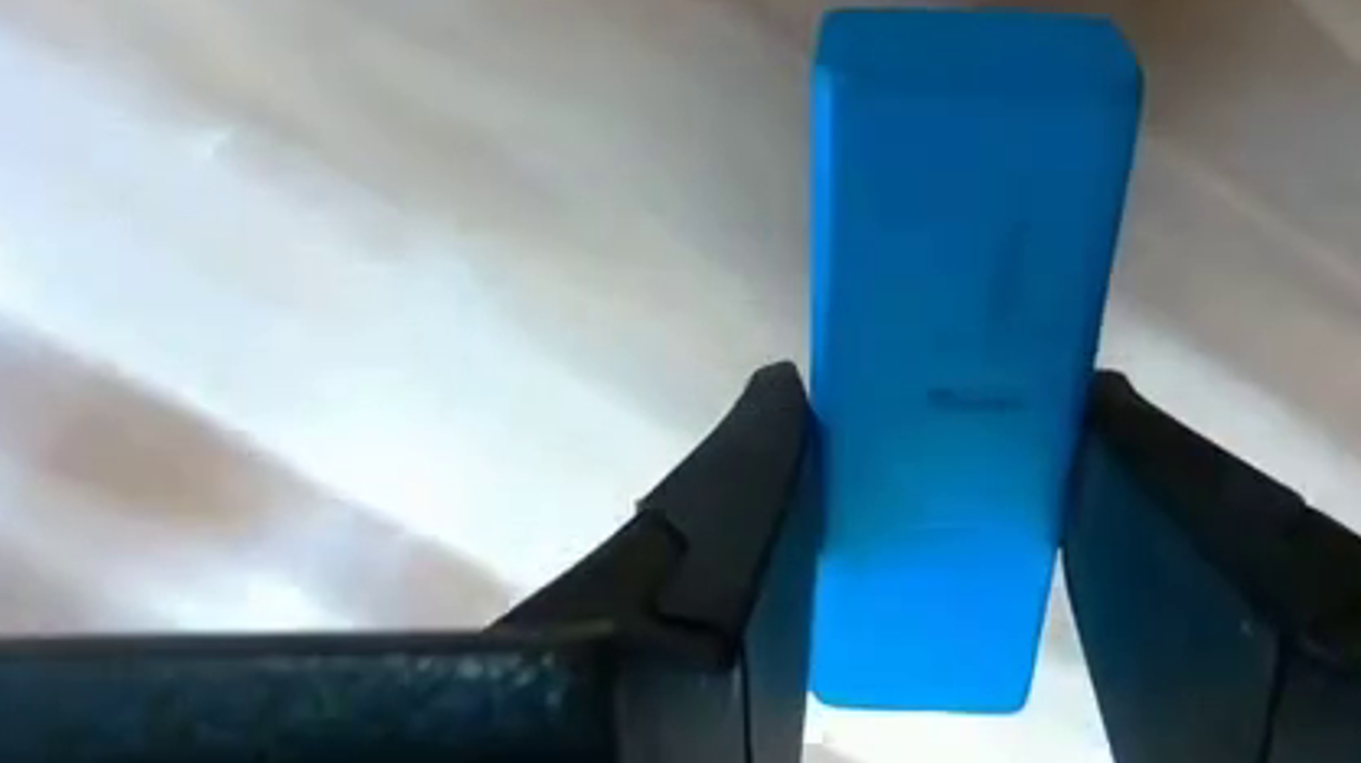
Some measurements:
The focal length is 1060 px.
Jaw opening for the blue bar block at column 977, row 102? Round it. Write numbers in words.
Two centimetres
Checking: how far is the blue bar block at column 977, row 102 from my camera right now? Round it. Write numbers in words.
Eight centimetres
